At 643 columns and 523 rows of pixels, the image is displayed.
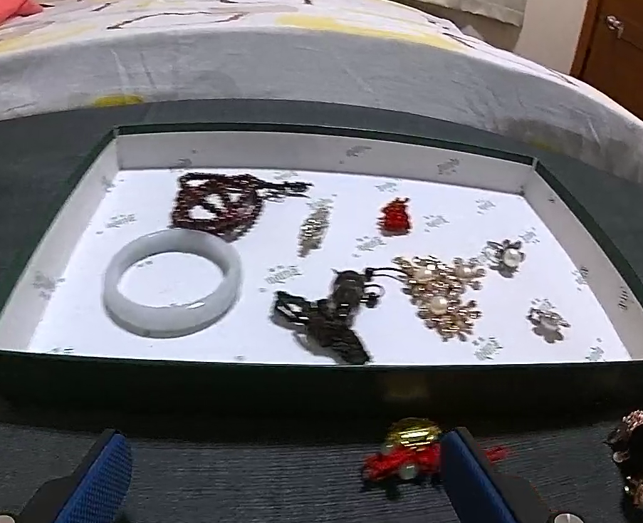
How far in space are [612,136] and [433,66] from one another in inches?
12.16

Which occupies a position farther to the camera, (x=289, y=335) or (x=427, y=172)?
(x=427, y=172)

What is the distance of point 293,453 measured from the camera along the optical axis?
0.490 feet

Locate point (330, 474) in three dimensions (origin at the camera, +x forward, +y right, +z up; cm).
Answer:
(14.5, 0.4, -7.6)

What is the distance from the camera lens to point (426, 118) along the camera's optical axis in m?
0.519

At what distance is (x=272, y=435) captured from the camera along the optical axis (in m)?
0.154

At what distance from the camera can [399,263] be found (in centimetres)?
24.4

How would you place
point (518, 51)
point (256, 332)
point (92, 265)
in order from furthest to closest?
point (518, 51)
point (92, 265)
point (256, 332)

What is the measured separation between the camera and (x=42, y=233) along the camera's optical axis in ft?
0.621

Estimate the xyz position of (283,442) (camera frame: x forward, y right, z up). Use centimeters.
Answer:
(15.3, -1.3, -6.7)

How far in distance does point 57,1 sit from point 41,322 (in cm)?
212.6

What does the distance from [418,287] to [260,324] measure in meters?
0.083

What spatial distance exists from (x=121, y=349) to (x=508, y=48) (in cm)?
220.0

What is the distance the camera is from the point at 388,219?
10.54 inches

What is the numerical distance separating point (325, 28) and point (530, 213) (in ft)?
1.175

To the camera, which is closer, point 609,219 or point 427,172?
point 427,172

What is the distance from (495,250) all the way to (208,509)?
0.229m

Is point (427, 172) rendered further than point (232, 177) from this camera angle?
Yes

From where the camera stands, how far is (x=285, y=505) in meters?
0.133

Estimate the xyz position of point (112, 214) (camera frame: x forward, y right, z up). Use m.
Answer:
(0.254, -0.130, 0.032)

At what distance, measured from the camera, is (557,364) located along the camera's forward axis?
0.493 ft

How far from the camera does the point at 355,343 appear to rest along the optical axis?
0.183m

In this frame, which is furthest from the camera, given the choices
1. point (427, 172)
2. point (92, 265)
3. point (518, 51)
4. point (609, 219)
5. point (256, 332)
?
point (518, 51)
